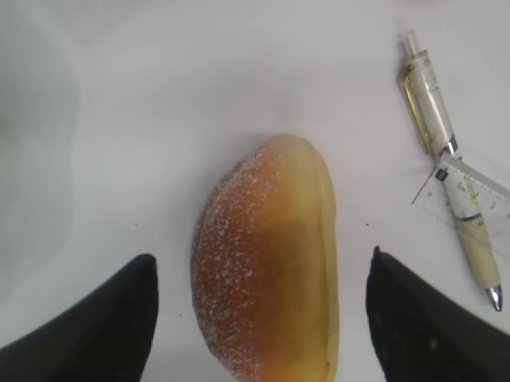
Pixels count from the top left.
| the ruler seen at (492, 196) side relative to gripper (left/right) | right |
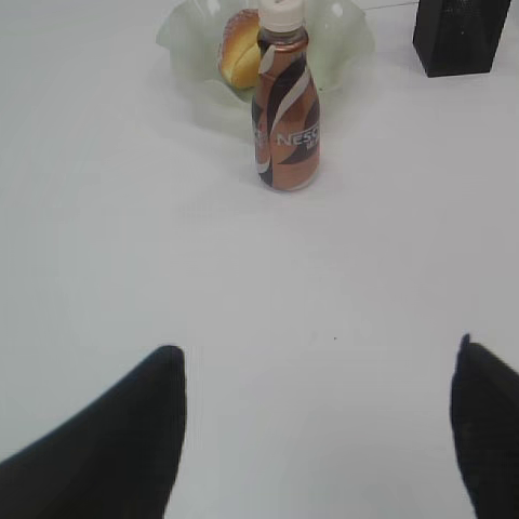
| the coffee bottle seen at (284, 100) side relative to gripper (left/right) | left |
